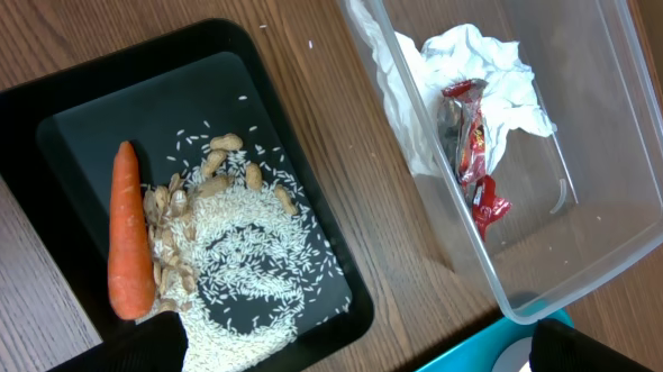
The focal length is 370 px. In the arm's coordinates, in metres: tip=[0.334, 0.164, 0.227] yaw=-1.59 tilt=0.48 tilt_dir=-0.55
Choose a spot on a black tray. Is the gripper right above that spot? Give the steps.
Black tray: at (62, 198)
Where the gripper would land: (290, 229)
Offset right in the picture ~ -0.174 m
Offset up in the picture ~ 0.027 m
Picture right, in the arm's axes = (cos(yaw), sin(yaw)) = (cos(-1.59), sin(-1.59)) = (-0.019, -1.000)
Picture up, in the arm's axes = (-sin(yaw), cos(yaw)) = (1.000, -0.019)
Move = offset right * picture right + offset up * picture up = -0.174 * (-0.019, -1.000) + 0.027 * (1.000, -0.019) = (0.030, 0.173) m
New position = tip + move = (0.334, 0.164) + (0.030, 0.173) = (0.364, 0.337) m
Length of the move = sqrt(0.030**2 + 0.173**2) = 0.176 m
Lined up (within 0.02 m)? 0.176 >= 0.02, so no
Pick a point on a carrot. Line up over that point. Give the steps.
Carrot: at (132, 287)
Where the gripper would land: (290, 229)
Offset right in the picture ~ -0.118 m
Offset up in the picture ~ -0.038 m
Picture right, in the arm's axes = (cos(yaw), sin(yaw)) = (cos(-1.59), sin(-1.59)) = (-0.019, -1.000)
Picture up, in the arm's axes = (-sin(yaw), cos(yaw)) = (1.000, -0.019)
Move = offset right * picture right + offset up * picture up = -0.118 * (-0.019, -1.000) + (-0.038) * (1.000, -0.019) = (-0.036, 0.119) m
New position = tip + move = (0.334, 0.164) + (-0.036, 0.119) = (0.298, 0.283) m
Length of the move = sqrt((-0.036)**2 + 0.119**2) = 0.124 m
Already lined up (within 0.02 m)? 0.124 >= 0.02, so no
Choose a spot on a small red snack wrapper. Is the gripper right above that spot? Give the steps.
Small red snack wrapper: at (491, 207)
Where the gripper would land: (290, 229)
Offset right in the picture ~ 0.169 m
Offset up in the picture ~ 0.021 m
Picture right, in the arm's axes = (cos(yaw), sin(yaw)) = (cos(-1.59), sin(-1.59)) = (-0.019, -1.000)
Picture up, in the arm's axes = (-sin(yaw), cos(yaw)) = (1.000, -0.019)
Move = offset right * picture right + offset up * picture up = 0.169 * (-0.019, -1.000) + 0.021 * (1.000, -0.019) = (0.018, -0.169) m
New position = tip + move = (0.334, 0.164) + (0.018, -0.169) = (0.352, -0.005) m
Length of the move = sqrt(0.018**2 + (-0.169)**2) = 0.170 m
Lined up (within 0.02 m)? 0.170 >= 0.02, so no
